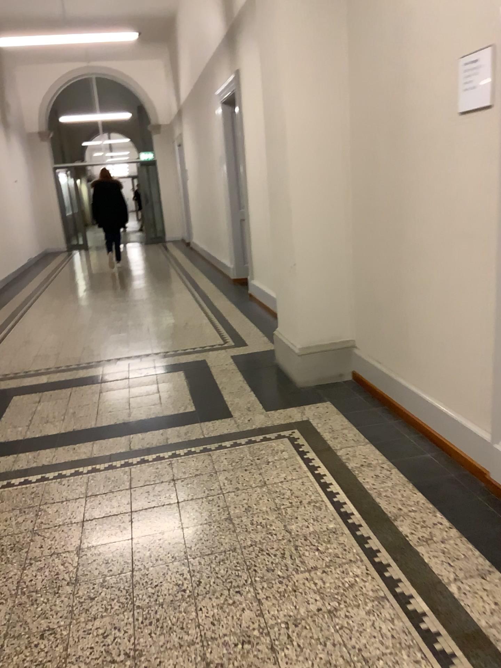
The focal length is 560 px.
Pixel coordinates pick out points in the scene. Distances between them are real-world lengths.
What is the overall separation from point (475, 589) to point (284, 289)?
85.0 inches

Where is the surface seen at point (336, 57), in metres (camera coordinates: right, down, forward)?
(0.51, -1.58, 3.26)

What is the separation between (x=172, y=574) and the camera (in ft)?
6.47

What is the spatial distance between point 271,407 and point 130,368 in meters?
1.36

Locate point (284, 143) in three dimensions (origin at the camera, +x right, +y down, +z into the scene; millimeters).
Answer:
(214, -1117, 3387)

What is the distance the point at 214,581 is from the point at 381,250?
79.0 inches

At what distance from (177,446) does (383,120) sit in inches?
80.6

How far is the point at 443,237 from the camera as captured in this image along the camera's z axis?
2.50m

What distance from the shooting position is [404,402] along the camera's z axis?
3.04m

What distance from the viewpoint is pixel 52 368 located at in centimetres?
433

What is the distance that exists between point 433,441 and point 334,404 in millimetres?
697

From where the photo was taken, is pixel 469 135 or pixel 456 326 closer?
pixel 469 135

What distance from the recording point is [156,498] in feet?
8.13

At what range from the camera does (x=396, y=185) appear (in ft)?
9.43

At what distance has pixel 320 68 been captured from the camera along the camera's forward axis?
324 centimetres

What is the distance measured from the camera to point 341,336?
3.74 meters

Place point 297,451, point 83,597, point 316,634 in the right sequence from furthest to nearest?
point 297,451 > point 83,597 > point 316,634

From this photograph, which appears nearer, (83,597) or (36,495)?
(83,597)

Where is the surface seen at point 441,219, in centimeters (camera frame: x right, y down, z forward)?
(86, -48, 250)

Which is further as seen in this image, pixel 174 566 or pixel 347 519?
pixel 347 519

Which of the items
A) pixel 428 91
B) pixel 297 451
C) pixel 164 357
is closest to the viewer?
pixel 428 91

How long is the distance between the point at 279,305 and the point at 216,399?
73 cm

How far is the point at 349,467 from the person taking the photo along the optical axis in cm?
259
